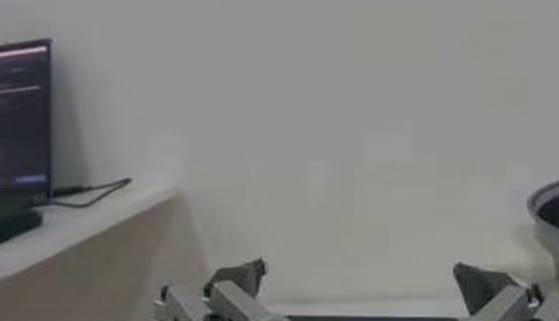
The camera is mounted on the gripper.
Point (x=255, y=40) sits 77.1 centimetres from the camera.
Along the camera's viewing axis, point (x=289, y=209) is 79.0 centimetres out.
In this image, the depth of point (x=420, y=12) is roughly 68.8 centimetres.
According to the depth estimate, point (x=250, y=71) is 78.0 centimetres from the camera.
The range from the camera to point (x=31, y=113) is 83.8 centimetres.
